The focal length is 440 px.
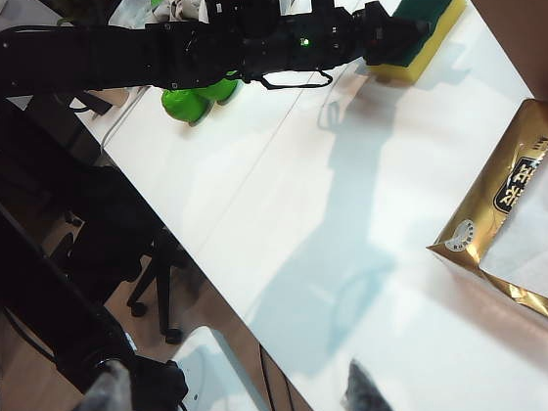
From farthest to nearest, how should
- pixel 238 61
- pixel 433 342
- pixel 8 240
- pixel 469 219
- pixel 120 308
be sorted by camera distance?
pixel 120 308, pixel 238 61, pixel 8 240, pixel 433 342, pixel 469 219

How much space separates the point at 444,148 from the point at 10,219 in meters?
0.401

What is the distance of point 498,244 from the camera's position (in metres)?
0.282

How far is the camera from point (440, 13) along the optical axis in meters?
0.463

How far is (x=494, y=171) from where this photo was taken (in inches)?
12.18

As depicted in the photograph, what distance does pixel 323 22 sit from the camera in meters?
0.450

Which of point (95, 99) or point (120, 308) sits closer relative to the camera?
point (95, 99)

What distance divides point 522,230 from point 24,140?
1.616 meters

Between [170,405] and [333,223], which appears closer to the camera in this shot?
[333,223]

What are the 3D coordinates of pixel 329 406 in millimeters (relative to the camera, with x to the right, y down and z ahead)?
(48, 174, 389)

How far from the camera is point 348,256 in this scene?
446 mm

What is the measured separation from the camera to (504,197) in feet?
0.958

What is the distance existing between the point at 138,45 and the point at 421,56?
0.287 m

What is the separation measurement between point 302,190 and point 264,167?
3.90 inches

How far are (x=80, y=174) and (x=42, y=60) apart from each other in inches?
58.56

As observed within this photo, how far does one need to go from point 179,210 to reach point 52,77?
1.291 feet

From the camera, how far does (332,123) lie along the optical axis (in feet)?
1.832

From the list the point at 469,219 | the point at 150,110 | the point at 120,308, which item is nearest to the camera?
the point at 469,219

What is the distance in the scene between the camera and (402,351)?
0.364m

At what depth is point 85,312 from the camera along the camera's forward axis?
0.449 meters

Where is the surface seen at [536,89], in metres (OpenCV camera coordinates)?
(0.190, -0.084, 0.319)

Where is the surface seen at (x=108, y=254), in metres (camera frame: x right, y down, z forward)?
(-0.655, 0.195, 1.781)

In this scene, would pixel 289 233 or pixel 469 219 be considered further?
pixel 289 233
